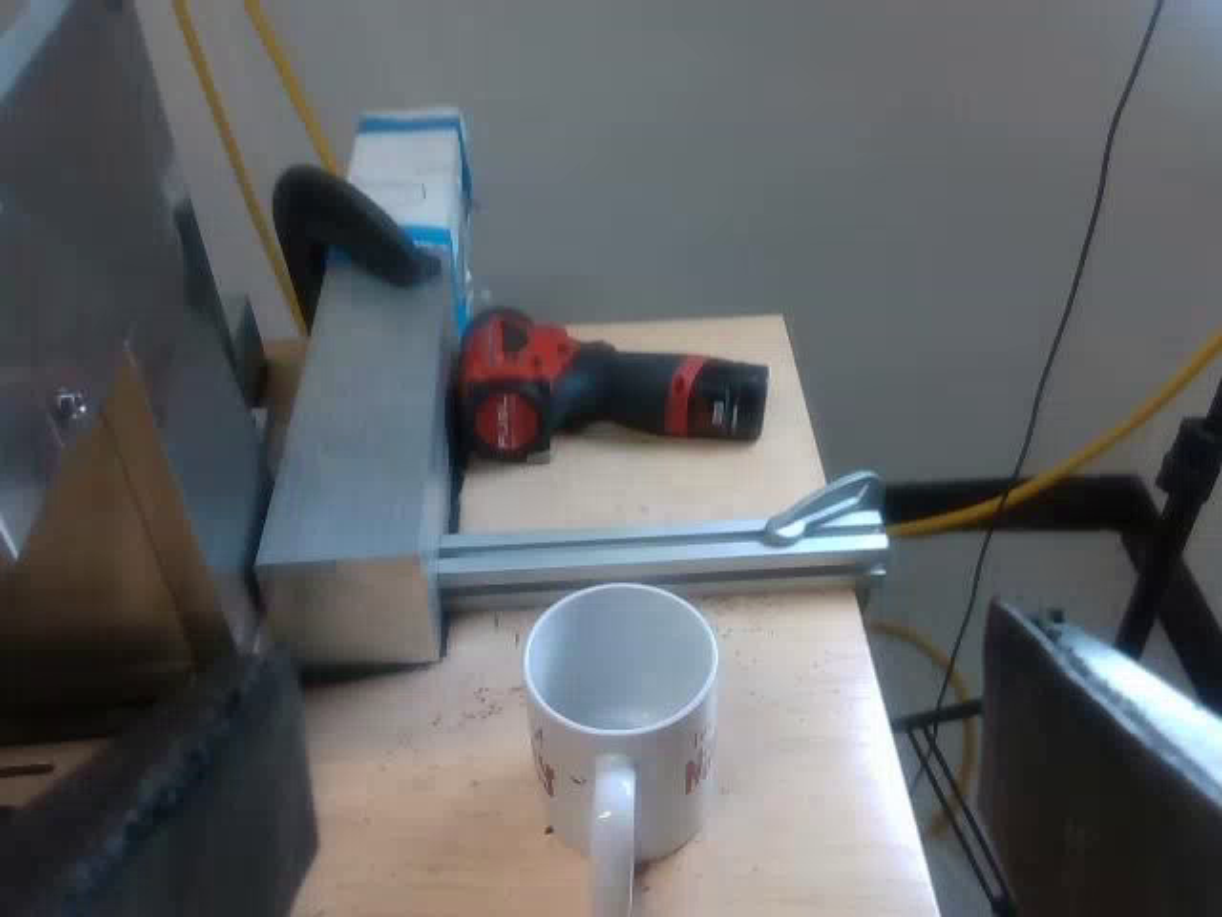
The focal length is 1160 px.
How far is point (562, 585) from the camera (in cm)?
60.9
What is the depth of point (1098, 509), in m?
1.630
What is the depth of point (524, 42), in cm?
115.7
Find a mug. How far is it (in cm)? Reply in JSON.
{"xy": [669, 755], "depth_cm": 46.0}
